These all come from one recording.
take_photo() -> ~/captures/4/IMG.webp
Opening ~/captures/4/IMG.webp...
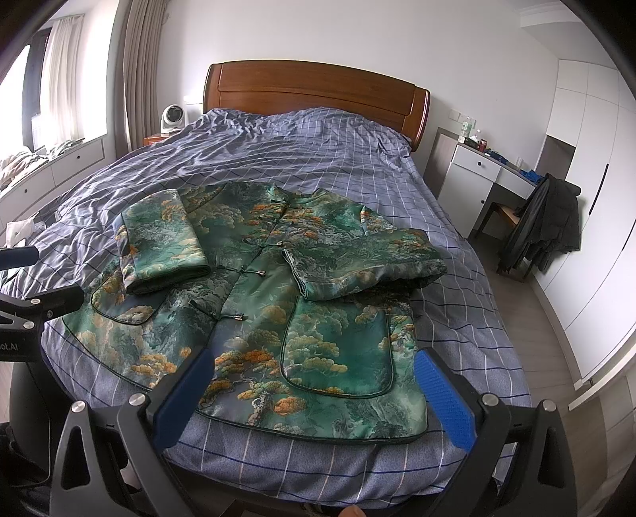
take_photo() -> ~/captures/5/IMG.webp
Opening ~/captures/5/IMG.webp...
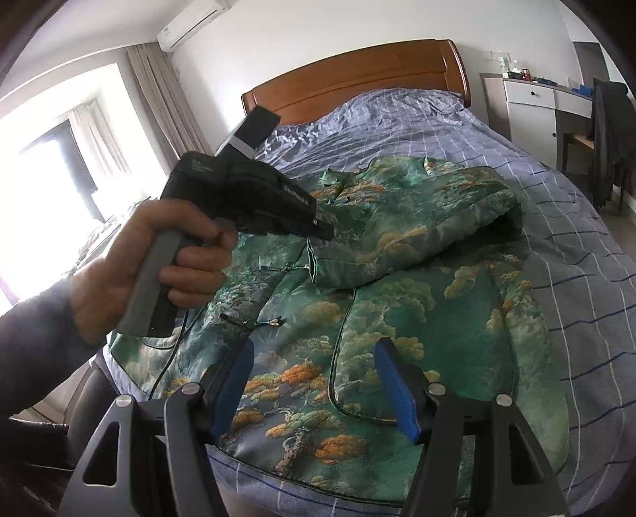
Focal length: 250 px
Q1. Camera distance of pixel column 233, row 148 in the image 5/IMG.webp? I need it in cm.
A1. It's about 15.5 cm away.

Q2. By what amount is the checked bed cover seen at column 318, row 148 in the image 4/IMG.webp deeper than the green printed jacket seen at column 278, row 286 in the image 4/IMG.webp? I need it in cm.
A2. Around 89.3 cm deeper.

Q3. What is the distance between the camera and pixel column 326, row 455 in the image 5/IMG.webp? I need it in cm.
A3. 12.9 cm.

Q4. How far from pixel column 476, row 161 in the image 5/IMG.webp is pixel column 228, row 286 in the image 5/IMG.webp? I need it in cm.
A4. It comes to 56.0 cm.

